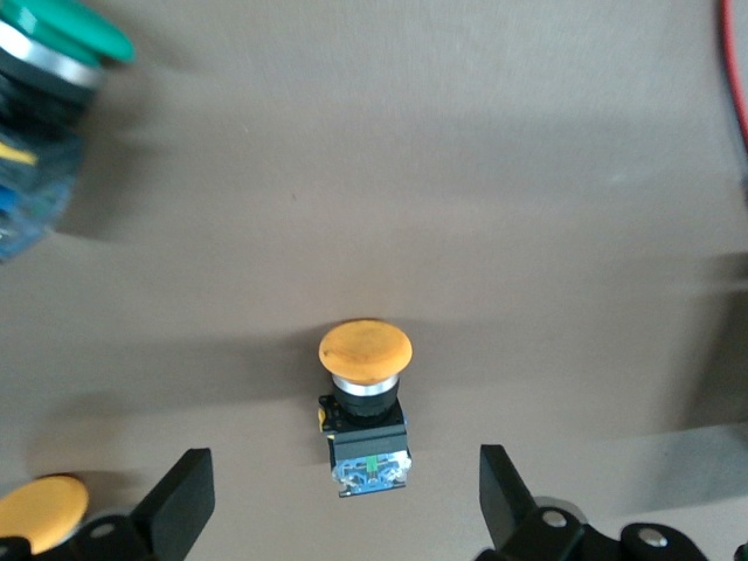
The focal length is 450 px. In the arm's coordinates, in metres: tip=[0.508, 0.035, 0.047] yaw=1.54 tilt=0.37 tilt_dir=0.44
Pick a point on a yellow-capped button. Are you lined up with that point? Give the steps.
Yellow-capped button: at (364, 403)
Spot straight below the gripper: (340, 402)
Gap right in the image ≈ 0.010 m
Gap up in the image ≈ 0.000 m
Image right, in the arm's axes = (cos(yaw), sin(yaw)) = (cos(1.54), sin(1.54)) = (0.031, 1.000)
Image up, in the arm's axes = (-sin(yaw), cos(yaw)) = (-1.000, 0.031)
Move = gap right × image right + gap up × image up = 0.010 × (0.031, 1.000) + 0.000 × (-1.000, 0.031) = (0.000, 0.010) m
New position = tip + move = (0.508, 0.035) + (0.000, 0.010) = (0.508, 0.045) m
Distance to move = √(0.000² + 0.010²) = 0.010 m
Lined up (within 0.02 m)? 0.010 < 0.02, so yes
